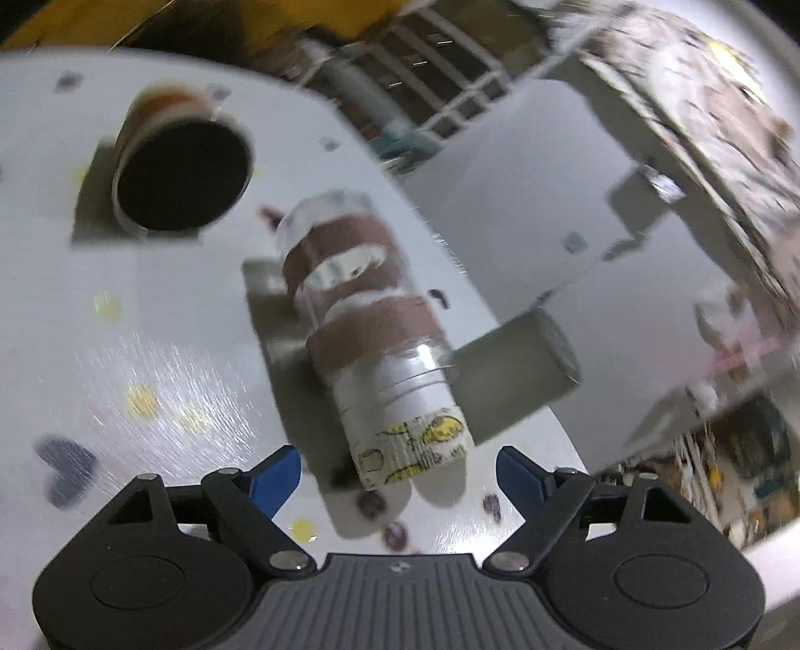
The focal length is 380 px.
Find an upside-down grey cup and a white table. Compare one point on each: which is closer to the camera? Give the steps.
Upside-down grey cup: pixel (515, 380), depth ≈ 22.8 cm
White table: pixel (150, 350), depth ≈ 15.1 cm
Comparison: 15.1 < 22.8
Answer: white table
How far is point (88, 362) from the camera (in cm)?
12.4
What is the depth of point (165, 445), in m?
0.138
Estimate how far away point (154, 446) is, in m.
0.134
